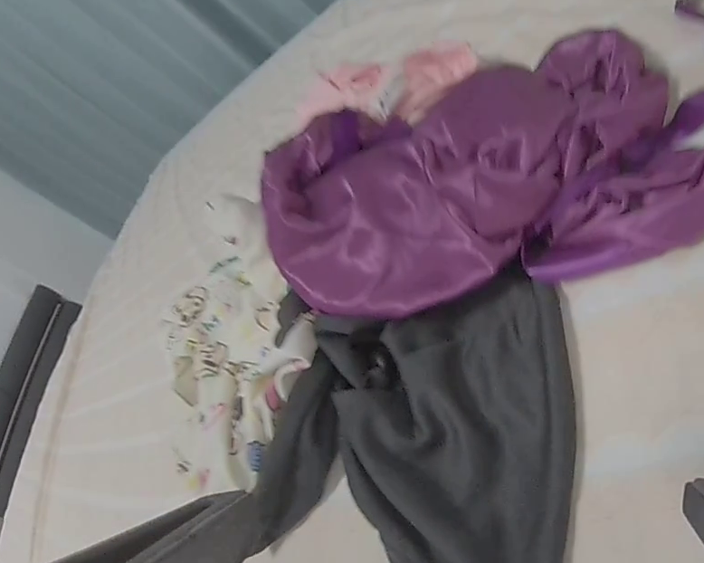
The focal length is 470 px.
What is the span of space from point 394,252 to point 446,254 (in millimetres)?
28

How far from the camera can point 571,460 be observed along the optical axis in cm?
18.1

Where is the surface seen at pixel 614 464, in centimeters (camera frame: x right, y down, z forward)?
(10.6, 7.9, 16.8)

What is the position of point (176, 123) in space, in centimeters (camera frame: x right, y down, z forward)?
(-77.6, -66.6, 196.6)

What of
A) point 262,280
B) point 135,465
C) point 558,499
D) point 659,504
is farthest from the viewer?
point 135,465

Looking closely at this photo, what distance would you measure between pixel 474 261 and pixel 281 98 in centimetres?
75.4

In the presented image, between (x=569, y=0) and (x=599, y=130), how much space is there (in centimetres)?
23.8

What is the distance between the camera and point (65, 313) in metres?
2.533

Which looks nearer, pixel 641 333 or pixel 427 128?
pixel 641 333

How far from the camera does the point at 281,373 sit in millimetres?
307

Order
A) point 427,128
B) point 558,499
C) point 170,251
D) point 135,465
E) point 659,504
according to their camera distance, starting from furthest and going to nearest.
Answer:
point 170,251, point 135,465, point 427,128, point 558,499, point 659,504

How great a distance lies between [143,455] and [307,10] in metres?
1.400

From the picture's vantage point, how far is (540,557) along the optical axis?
16.9cm

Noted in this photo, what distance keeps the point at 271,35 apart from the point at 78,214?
72.58 inches

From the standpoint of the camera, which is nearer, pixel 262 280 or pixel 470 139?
pixel 470 139

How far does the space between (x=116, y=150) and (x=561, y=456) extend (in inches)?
97.10

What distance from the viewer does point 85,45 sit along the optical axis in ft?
5.532

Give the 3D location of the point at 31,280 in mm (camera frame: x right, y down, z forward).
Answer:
(-1807, 7, 2452)

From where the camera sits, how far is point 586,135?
0.686ft

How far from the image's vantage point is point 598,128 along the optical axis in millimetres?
204

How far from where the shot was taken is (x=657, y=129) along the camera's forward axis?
210 mm

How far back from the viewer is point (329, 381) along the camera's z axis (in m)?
0.291

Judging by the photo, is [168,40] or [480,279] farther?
[168,40]
